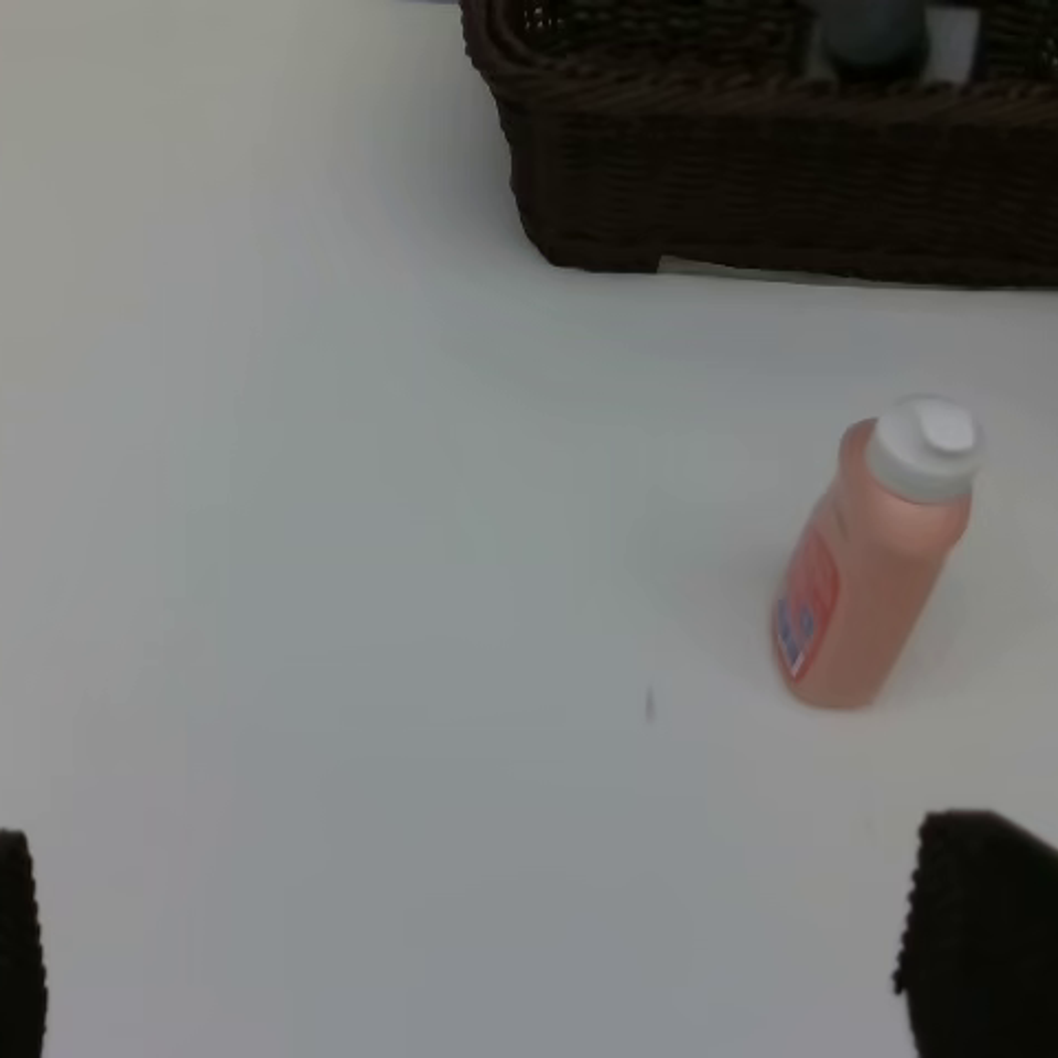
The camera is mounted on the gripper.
Seen from the camera, the pink bottle lies at a depth of 35.2 cm.
For the pink bottle, the width is 3.9 cm.
